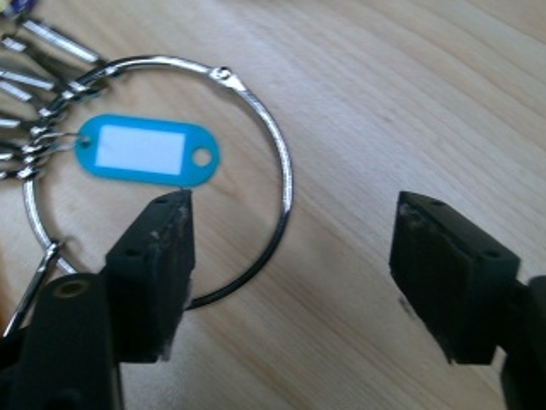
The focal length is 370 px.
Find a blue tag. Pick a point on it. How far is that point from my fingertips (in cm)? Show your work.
Where the fingertips would meet: pixel (293, 226), depth ≈ 11.2 cm
Blue tag: pixel (140, 149), depth ≈ 12.7 cm
Forward = object depth − fingertip depth = 12.7 − 11.2 = 1.5 cm
Right of the fingertips ≈ -5.1 cm
Down from the fingertips ≈ -2.5 cm
Distance = √(forward² + right² + down²) = √(1.5² + (-5.1)² + (-2.5)²) = 5.9 cm
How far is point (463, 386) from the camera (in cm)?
12.7
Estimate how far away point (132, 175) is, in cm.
12.6
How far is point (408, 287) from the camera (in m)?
0.090
